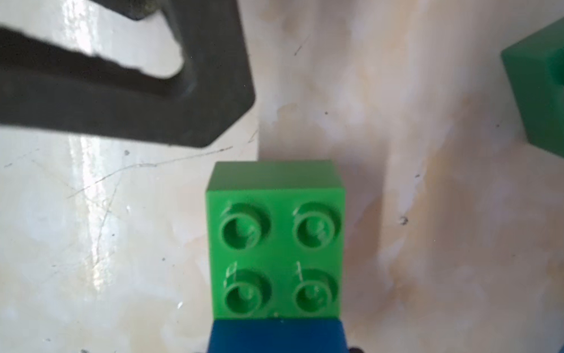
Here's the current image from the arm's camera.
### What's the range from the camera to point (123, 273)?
About 132 millimeters.

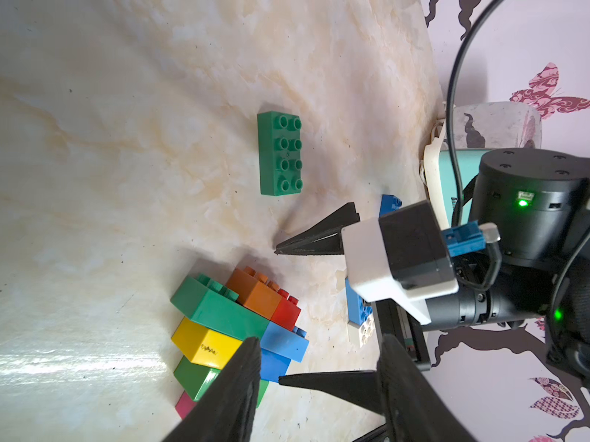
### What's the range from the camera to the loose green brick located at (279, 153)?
About 201 millimeters.

